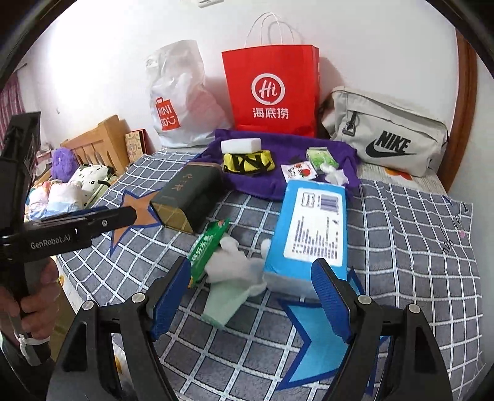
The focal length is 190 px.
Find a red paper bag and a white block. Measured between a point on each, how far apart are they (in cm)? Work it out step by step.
Red paper bag: pixel (273, 81), depth ≈ 37.6 cm
White block: pixel (246, 145), depth ≈ 39.0 cm
Offset across the image ≈ 18.0 cm
Depth offset = 39.0 − 37.6 = 1.4 cm
Straight-line distance = √(offset across the image² + depth offset²) = √(18.0² + 1.4²) = 18.1 cm
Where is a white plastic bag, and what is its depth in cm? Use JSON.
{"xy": [186, 113], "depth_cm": 43.0}
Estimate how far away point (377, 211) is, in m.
0.278
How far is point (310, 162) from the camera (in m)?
0.384
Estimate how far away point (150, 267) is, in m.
0.254
